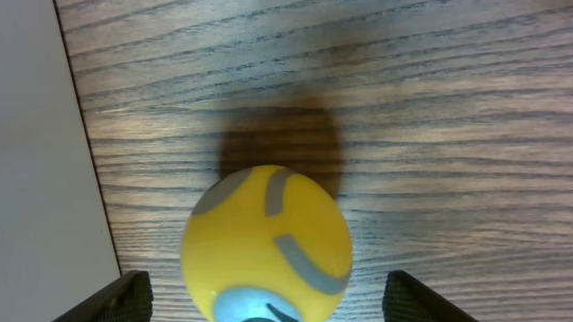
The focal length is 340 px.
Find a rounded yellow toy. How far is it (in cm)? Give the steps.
Location: (268, 240)
Edge pixels: (205, 194), (328, 316)
Span in pixels = √((328 − 205)² + (316 − 194)²) = 173 px
Real span ≈ 5.2 cm
Distance from the camera = focal length × real span / span in pixels = 340 × 5.2 / 173 = 10.2 cm
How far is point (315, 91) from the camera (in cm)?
12.5
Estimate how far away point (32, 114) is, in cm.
12.0
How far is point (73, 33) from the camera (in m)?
0.129
